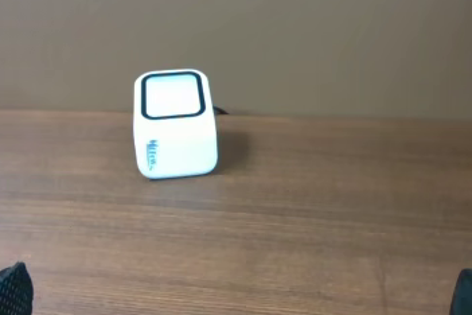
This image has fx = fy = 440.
With the gripper opened to 160 mm, will the white rounded-rectangular scanner at (172, 104) fit between the fingers?
Answer: Yes
What depth does the camera see the white rounded-rectangular scanner at (172, 104) at? Measure in mm.
Answer: Roughly 504 mm
